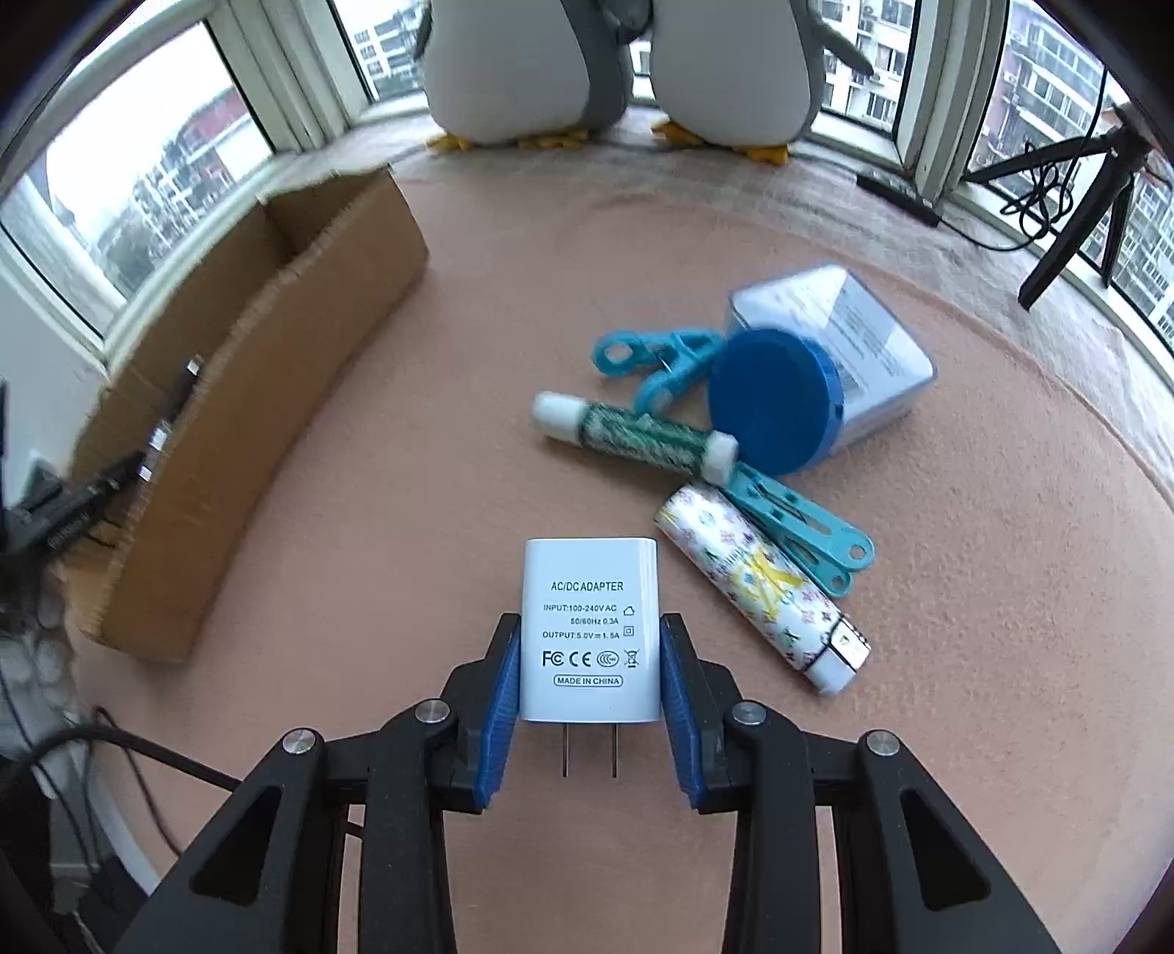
Input: Given the blue round lid seen at (775, 401) and the white plug adapter seen at (589, 632), return the one closer to the camera.
Output: the white plug adapter
Input: For a two-finger grasp, how wide is the green-wrapped stick seen at (635, 434)?
Output: 0.015 m
Input: Any idea how far the pink felt mat seen at (412, 529) is from the pale box seen at (844, 346)?
Output: 0.176 m
Input: Tell me the distance between the green-wrapped stick seen at (635, 434) and the patterned tube seen at (764, 588).
Output: 0.063 m
